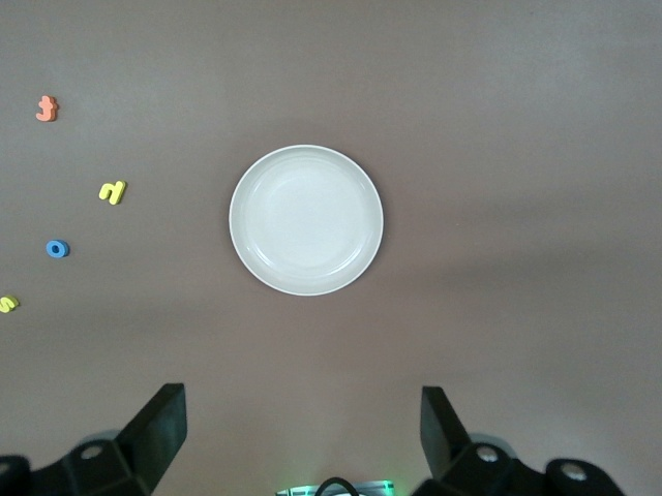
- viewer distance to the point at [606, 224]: 0.54 m
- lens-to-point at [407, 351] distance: 0.59 m
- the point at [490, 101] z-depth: 0.50 m
